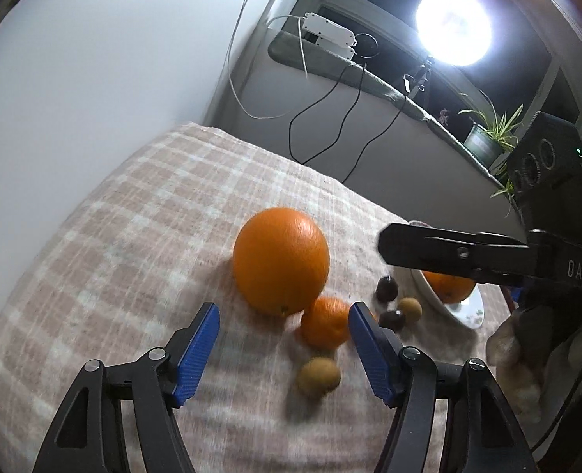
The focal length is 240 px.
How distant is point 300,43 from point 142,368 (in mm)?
576

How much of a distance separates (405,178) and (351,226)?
447mm

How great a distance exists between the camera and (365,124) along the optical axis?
522mm

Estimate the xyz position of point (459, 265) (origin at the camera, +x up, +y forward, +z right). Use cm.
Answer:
(-1.1, 8.0, 6.9)

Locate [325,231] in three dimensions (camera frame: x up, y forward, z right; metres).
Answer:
(0.006, 0.260, 0.038)

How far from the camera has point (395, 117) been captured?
0.504 metres

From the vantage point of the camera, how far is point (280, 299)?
0.134 metres

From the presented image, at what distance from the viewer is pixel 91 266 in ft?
0.388

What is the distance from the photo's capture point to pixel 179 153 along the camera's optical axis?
0.788 feet

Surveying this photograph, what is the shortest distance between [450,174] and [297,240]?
27.04 inches

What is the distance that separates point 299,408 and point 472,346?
0.281 m

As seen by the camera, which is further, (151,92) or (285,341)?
(151,92)

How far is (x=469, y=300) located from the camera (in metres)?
0.275

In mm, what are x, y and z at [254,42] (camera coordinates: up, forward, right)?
(451, 418, -81)

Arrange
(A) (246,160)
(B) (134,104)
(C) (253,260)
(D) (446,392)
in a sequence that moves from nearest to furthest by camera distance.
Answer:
(D) (446,392), (C) (253,260), (B) (134,104), (A) (246,160)

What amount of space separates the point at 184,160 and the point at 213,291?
161 millimetres

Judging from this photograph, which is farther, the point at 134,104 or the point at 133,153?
the point at 133,153

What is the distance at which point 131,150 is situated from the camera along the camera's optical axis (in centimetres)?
21.6

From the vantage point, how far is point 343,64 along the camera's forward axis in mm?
438

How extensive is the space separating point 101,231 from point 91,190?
6.3cm

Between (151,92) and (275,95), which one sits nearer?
(151,92)

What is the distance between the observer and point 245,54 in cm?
43.5

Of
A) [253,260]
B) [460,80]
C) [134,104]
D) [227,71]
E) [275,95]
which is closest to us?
[253,260]
